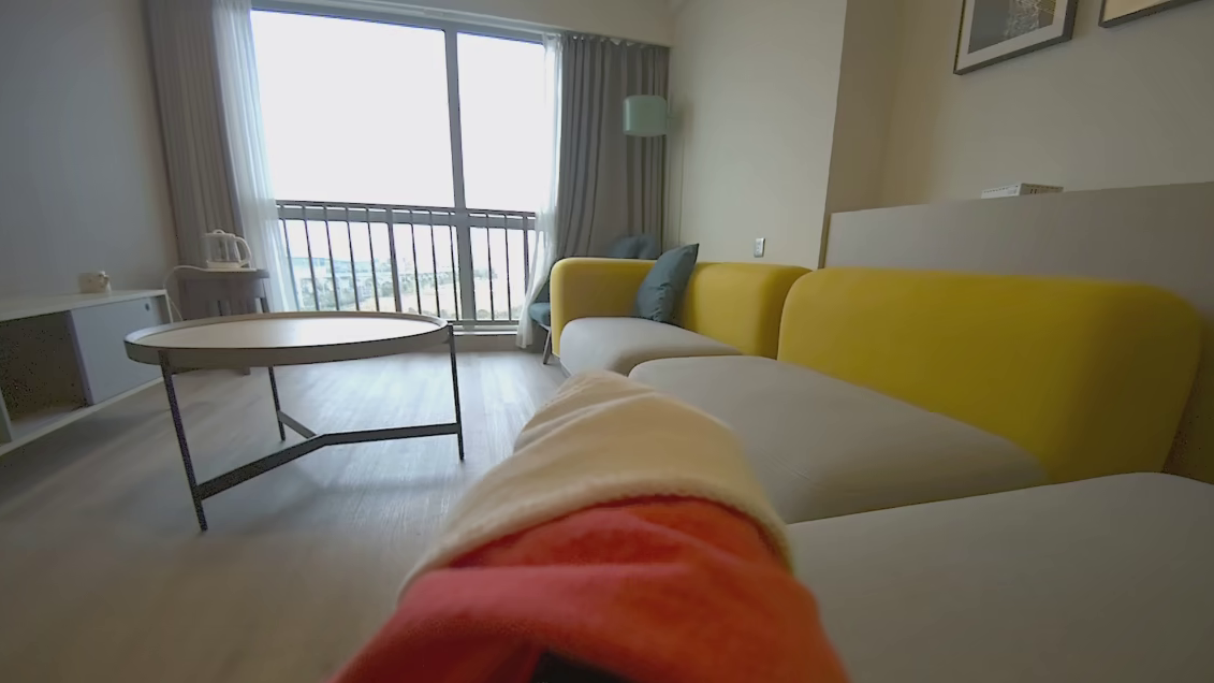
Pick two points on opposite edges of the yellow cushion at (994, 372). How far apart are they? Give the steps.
True size ≈ 101.6 cm
Edge pixels: (779, 349), (1187, 393)
Apparent size = √((1187 − 779)² + (393 − 349)²) = 410 px
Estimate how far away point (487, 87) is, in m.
3.270
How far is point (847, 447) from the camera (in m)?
0.916
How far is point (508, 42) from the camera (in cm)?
323.9
